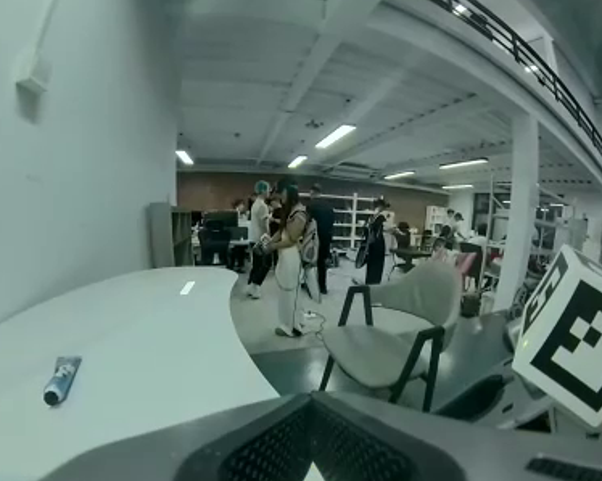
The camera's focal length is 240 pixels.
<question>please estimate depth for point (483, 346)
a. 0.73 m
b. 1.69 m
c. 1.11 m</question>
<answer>b. 1.69 m</answer>
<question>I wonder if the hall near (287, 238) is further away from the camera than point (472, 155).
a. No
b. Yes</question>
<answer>a. No</answer>
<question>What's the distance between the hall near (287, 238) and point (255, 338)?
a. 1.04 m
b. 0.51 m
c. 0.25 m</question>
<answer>a. 1.04 m</answer>
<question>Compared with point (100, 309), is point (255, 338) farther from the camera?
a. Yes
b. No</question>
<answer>a. Yes</answer>
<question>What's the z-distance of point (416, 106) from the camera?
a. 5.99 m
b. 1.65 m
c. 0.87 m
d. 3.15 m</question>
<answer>d. 3.15 m</answer>
